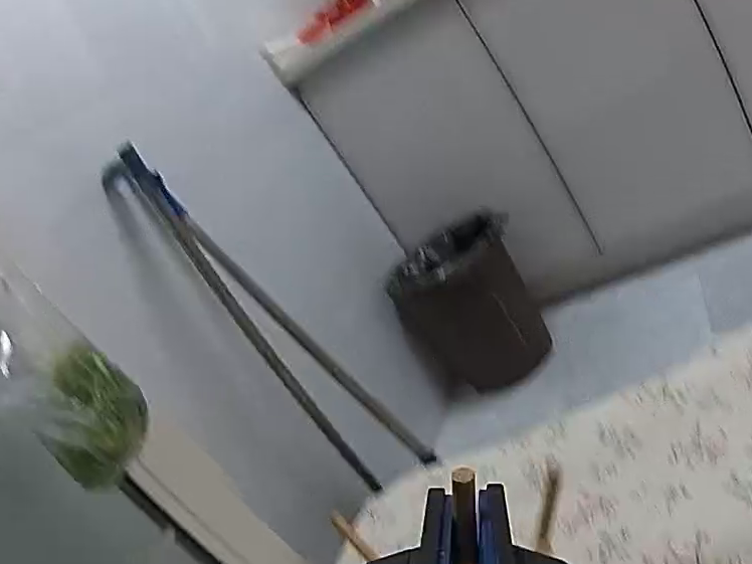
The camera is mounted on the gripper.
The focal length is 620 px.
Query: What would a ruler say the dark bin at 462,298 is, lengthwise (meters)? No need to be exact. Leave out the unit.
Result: 0.35
